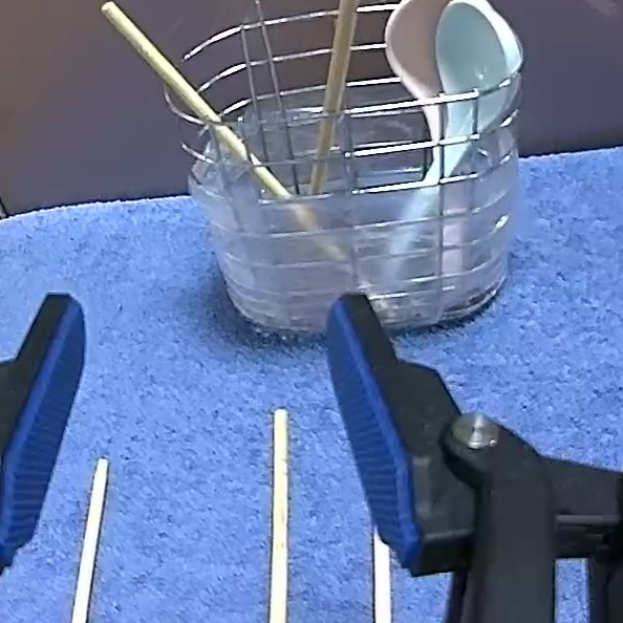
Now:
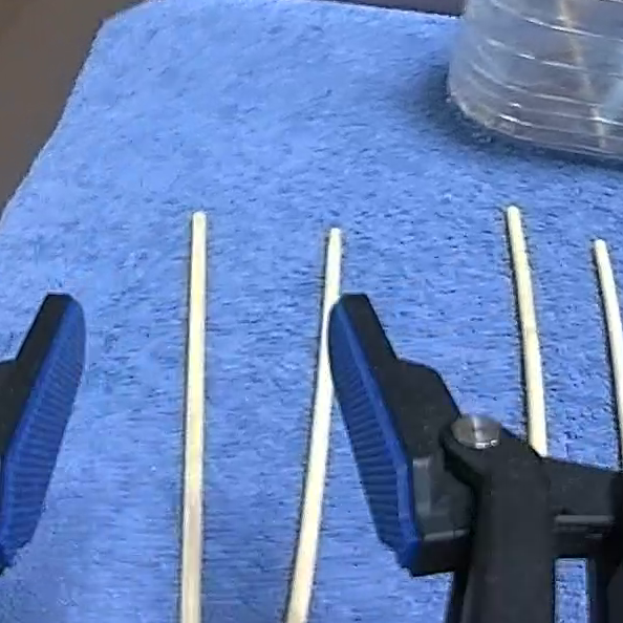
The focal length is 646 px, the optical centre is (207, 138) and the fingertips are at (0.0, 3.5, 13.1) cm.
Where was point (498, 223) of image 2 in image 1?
[267, 429]
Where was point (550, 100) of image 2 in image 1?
[315, 294]
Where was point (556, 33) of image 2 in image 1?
[295, 239]
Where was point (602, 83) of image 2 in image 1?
[367, 267]
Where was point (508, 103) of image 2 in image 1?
[272, 305]
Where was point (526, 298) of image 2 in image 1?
[280, 508]
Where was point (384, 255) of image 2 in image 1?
[148, 479]
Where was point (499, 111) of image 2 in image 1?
[268, 312]
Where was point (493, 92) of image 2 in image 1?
[256, 298]
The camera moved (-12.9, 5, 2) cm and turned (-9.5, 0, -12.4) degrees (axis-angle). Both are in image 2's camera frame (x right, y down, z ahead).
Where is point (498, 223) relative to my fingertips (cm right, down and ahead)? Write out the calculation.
Match in image 1: (267, 429)
Lens distortion: too large to triangulate
Depth ~ 27.1 cm
Right of the camera ~ 13.2 cm
Down from the camera ~ 3.9 cm
Offset = (right, down, depth) - fingertips = (13.2, 3.9, 27.1) - (0.0, 3.5, 13.1) = (13.2, 0.4, 14.0) cm
Between the fingers? no
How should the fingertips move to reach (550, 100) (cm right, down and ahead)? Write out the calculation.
Match in image 1: (315, 294)
Lens distortion: too large to triangulate
Depth ~ 27.9 cm
Right of the camera ~ 16.5 cm
Down from the camera ~ -1.8 cm
Offset = (right, down, depth) - fingertips = (16.5, -1.8, 27.9) - (0.0, 3.5, 13.1) = (16.5, -5.3, 14.8) cm
Between the fingers? no
